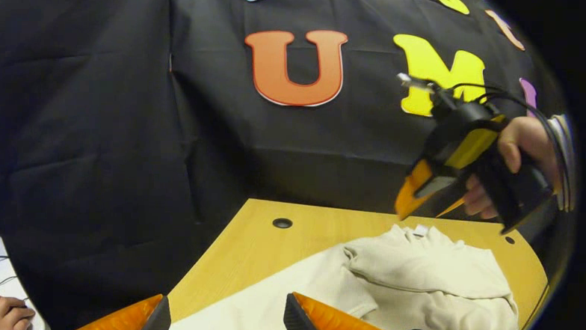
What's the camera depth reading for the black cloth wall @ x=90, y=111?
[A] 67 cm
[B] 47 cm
B
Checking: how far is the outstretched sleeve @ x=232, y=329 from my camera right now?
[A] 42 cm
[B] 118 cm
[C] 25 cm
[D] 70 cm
C
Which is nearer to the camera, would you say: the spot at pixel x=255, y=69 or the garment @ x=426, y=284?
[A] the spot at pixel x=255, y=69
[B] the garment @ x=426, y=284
B
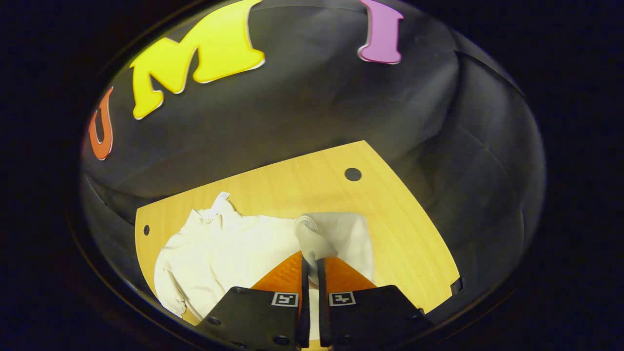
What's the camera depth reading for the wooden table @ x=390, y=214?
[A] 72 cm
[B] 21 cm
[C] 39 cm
C
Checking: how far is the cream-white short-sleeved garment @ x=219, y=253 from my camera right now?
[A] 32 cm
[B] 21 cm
A
